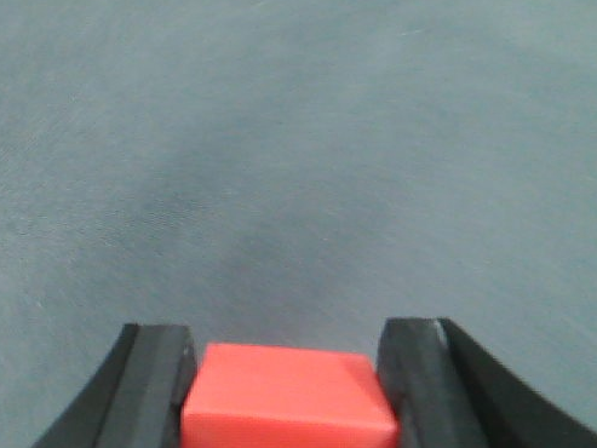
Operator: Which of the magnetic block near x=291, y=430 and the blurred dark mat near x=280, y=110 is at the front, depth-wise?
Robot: The magnetic block.
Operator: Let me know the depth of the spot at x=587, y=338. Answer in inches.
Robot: About 13.1in.
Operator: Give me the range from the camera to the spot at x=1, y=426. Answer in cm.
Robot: About 28.9cm.
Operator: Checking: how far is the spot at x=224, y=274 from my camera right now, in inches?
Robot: About 12.9in.
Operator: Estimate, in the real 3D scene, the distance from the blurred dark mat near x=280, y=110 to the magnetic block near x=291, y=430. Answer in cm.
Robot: About 29.8cm.
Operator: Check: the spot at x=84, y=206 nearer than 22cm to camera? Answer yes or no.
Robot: No.
